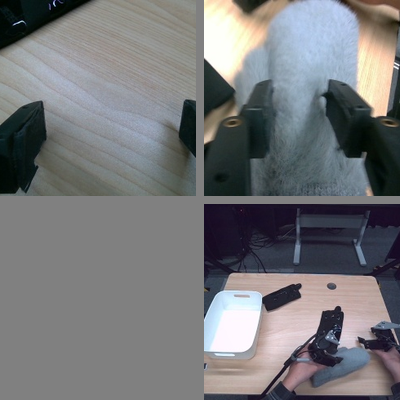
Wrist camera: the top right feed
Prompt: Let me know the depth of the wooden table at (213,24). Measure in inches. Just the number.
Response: 8

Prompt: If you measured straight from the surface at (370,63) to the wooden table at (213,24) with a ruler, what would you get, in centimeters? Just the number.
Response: 20

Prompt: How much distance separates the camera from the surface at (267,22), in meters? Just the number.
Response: 0.22

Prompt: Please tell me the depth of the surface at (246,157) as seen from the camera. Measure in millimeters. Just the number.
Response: 55

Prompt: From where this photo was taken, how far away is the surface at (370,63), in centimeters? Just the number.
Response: 24

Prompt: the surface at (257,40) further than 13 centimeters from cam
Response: Yes

